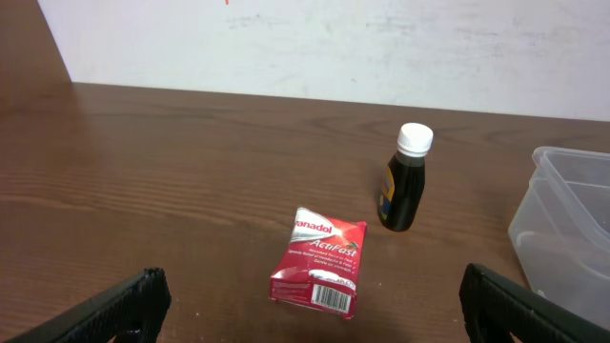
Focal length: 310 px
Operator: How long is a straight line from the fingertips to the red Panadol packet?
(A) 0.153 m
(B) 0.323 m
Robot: (A) 0.153 m
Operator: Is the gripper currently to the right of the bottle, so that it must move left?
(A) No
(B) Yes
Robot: (A) No
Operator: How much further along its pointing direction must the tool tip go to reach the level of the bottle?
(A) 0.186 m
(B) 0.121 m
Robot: (A) 0.186 m
